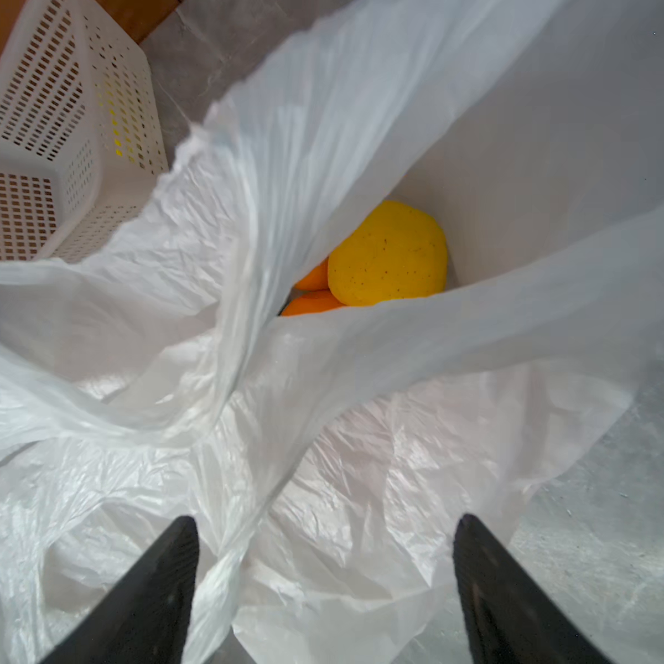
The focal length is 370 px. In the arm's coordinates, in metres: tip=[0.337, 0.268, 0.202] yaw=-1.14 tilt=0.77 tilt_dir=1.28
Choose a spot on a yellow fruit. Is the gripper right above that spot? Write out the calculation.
Yellow fruit: pixel (390, 261)
Going straight down, the gripper lands at: (488, 406)
Gap right in the image ≈ -0.042 m
Gap up in the image ≈ 0.086 m
Image right, in the arm's axes = (cos(yaw), sin(yaw)) = (cos(-1.14), sin(-1.14)) = (0.418, -0.909)
Image up, in the arm's axes = (-sin(yaw), cos(yaw)) = (0.909, 0.418)
Move = gap right × image right + gap up × image up = -0.042 × (0.418, -0.909) + 0.086 × (0.909, 0.418) = (0.061, 0.074) m
New position = tip + move = (0.337, 0.268) + (0.061, 0.074) = (0.398, 0.342) m
Distance to move = √(0.061² + 0.074²) = 0.096 m
Lined up (within 0.02 m)? 0.096 ≥ 0.02, so no
